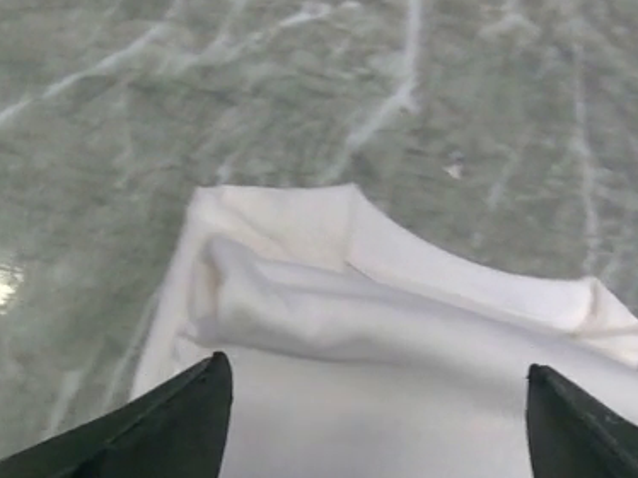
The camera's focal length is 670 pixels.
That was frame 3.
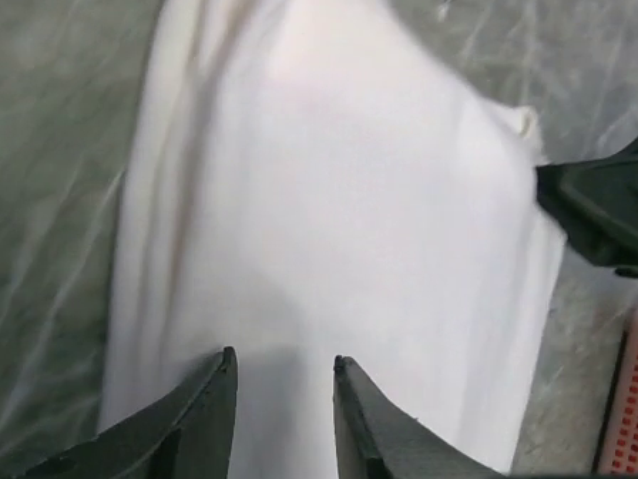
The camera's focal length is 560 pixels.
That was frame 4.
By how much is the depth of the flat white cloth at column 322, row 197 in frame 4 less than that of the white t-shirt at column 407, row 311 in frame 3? 6.5 centimetres
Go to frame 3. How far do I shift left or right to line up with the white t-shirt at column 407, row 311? 0.6 centimetres to the right
